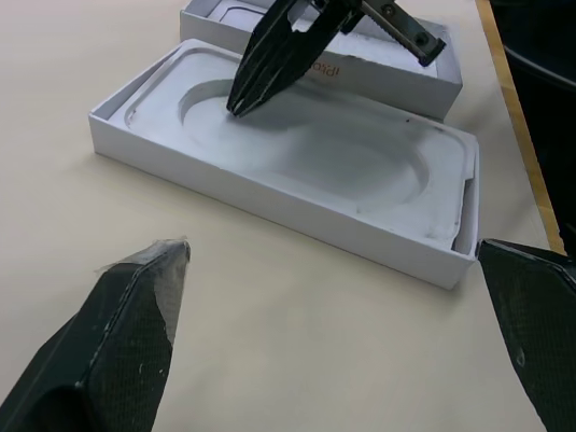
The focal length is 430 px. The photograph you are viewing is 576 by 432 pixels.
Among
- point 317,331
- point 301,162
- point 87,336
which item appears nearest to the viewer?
point 87,336

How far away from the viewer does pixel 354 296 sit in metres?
0.161

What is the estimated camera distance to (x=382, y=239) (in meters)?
0.169

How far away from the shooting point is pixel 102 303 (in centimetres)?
6.6

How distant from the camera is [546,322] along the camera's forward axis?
73mm

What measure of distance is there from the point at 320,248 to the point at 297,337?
4.3 centimetres

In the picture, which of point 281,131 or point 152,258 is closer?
point 152,258

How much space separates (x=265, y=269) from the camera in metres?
0.162

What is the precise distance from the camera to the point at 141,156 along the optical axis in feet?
0.600

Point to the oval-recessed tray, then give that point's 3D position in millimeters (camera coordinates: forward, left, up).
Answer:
[298, 162], at (202, -5, 25)

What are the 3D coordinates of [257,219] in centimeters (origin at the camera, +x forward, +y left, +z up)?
(18.0, 1.3, -0.1)

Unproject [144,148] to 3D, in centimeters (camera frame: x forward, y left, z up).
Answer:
(18.0, 6.1, 2.9)

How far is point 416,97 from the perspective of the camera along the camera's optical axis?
10.39 inches

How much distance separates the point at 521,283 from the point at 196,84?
18.3cm

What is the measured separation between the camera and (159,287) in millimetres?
80

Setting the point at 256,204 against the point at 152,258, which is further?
the point at 256,204

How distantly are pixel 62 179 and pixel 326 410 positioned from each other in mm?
138

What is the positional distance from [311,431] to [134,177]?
0.409ft
